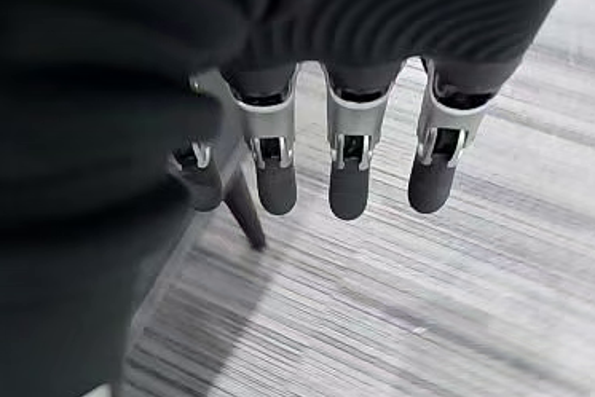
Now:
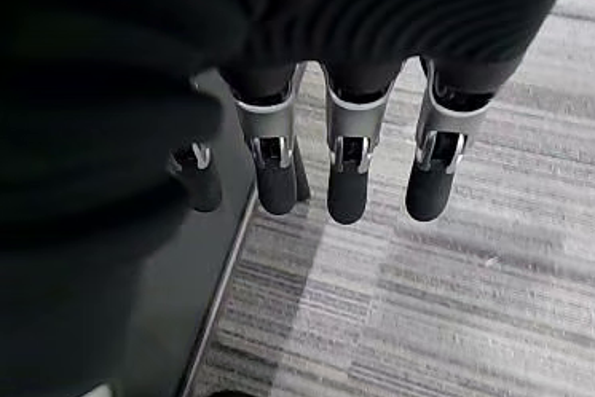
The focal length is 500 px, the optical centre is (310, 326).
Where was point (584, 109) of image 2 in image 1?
[522, 205]
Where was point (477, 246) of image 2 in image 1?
[411, 314]
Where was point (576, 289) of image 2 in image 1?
[495, 367]
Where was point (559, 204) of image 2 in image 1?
[489, 287]
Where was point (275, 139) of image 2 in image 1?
on the gripper
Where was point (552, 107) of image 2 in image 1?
[494, 200]
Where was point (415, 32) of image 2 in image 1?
on the gripper
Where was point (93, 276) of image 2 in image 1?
on the gripper
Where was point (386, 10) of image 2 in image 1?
on the gripper
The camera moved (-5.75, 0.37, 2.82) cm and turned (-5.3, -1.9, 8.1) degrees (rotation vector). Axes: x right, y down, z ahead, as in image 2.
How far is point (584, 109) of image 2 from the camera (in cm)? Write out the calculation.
Same point in image 1: (522, 205)
Lens distortion: small
Corrected for the turn = (522, 205) rotated by (5.3, 1.9, -8.1) degrees = (525, 121)
Parallax in x = 525 - 584 = -59 px
Pixels from centre = 525 - 310 = 215 px
Depth = (focal length * move right - pixels from centre * move ahead) / parallax = (500 * (-5.75) - 215 * 2.82) / (-59) = (-2875 - 606.3) / (-59) = -3481.3 / (-59) = 59.0 cm
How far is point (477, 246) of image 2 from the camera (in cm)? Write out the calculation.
Same point in image 1: (411, 314)
Lens distortion: small
Corrected for the turn = (411, 314) rotated by (5.3, 1.9, -8.1) degrees = (423, 252)
Parallax in x = 423 - 477 = -54 px
Pixels from centre = 423 - 310 = 113 px
Depth = (focal length * move right - pixels from centre * move ahead) / parallax = (500 * (-5.75) - 113 * 2.82) / (-54) = (-2875 - 318.66) / (-54) = -3193.66 / (-54) = 59.1 cm
